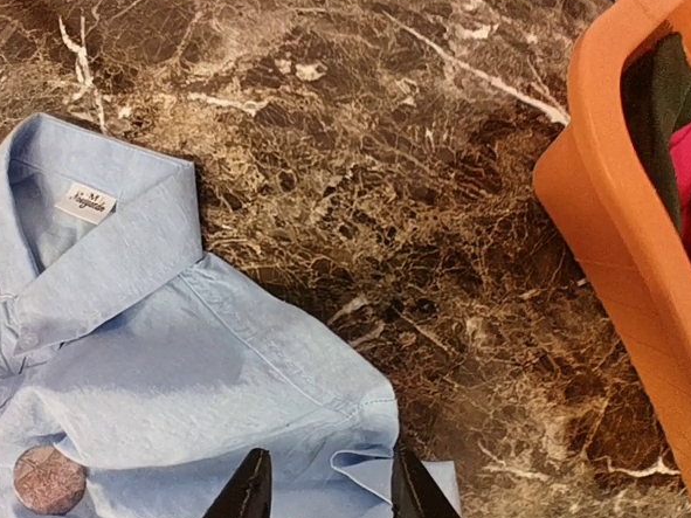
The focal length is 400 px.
When pixel (364, 504) and pixel (415, 2) are compared by camera distance, the farther is pixel (415, 2).
Pixel (324, 344) sits 6.8 inches from the camera.
From the camera's viewpoint, the farther of pixel (426, 68) and pixel (227, 434) is pixel (426, 68).
Pixel (306, 400) is at a depth of 6.5 inches.
The image puts pixel (586, 318) at a depth of 8.1 inches.
The 3D distance between pixel (364, 504) and pixel (227, 434) comes to 2.7 inches.
